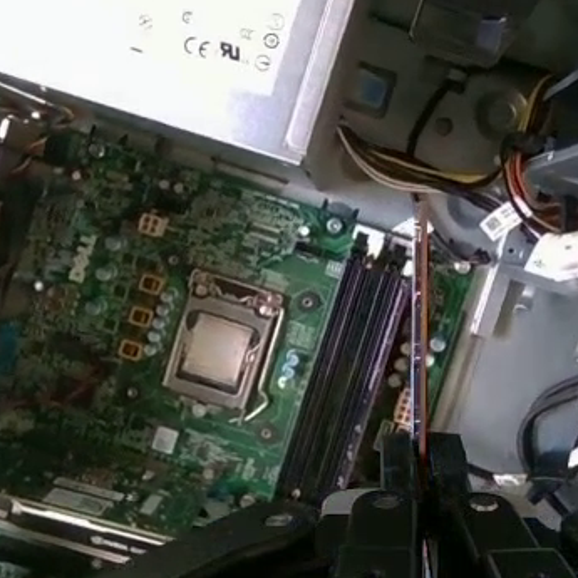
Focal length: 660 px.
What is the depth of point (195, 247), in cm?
35.4
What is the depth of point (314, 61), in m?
0.211
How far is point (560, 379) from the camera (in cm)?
38.1
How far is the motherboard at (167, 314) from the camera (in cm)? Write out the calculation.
Real span ≈ 17.7 cm
Edges: (104, 521), (212, 171)
Span in pixels = √((212 - 104)² + (521 - 171)²) = 366 px
Distance = focal length · real span / span in pixels = 660 · 17.7 / 366 = 31.9 cm
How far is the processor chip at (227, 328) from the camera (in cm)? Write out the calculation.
Real span ≈ 6.7 cm
Edges: (208, 403), (240, 281)
Span in pixels = √((240 - 208)² + (403 - 281)²) = 126 px
Distance = focal length · real span / span in pixels = 660 · 6.7 / 126 = 35.1 cm
